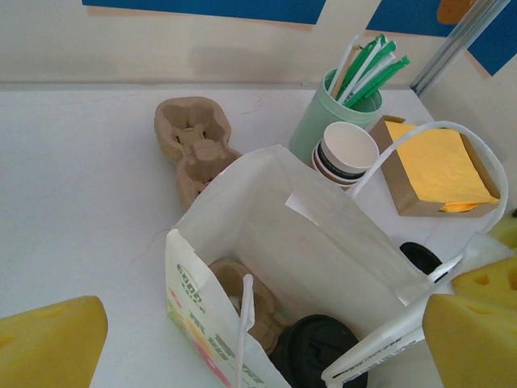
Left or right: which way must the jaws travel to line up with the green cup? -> right
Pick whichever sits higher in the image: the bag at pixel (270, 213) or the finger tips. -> the bag at pixel (270, 213)
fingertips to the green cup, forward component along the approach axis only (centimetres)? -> 43.4 cm
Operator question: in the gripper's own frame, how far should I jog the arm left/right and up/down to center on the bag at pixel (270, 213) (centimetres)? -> right: 0.8 cm and down: 8.2 cm
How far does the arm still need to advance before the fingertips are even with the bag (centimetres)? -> 20.5 cm
